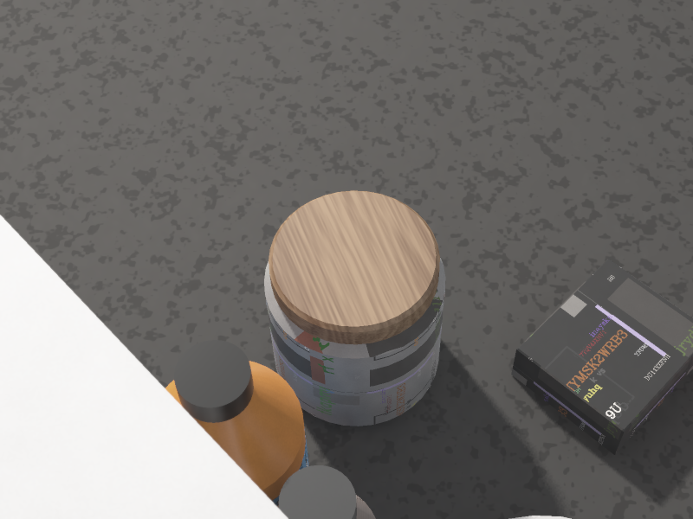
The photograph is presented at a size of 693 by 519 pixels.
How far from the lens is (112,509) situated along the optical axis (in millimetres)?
244

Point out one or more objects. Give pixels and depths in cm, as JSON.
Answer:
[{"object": "jar", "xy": [355, 306], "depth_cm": 53.5}]

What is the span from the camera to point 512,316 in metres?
0.644

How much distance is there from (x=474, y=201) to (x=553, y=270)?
0.214 ft

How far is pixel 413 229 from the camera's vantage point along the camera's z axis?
55.8cm

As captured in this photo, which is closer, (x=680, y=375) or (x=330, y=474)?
(x=330, y=474)

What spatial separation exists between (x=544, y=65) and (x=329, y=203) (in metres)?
0.249

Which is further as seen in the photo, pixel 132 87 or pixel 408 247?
pixel 132 87

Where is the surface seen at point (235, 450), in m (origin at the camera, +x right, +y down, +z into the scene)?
(-0.045, 0.077, 0.462)

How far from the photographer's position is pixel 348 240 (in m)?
0.556

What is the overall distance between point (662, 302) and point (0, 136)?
0.414 meters

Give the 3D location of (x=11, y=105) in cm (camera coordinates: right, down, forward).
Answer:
(-21.5, -9.9, 74.0)

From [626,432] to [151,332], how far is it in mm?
262

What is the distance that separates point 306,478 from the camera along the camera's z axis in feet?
1.475

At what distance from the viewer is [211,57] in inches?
29.95

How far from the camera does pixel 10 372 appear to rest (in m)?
0.263

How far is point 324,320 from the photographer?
531mm

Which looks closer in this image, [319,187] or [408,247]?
[408,247]
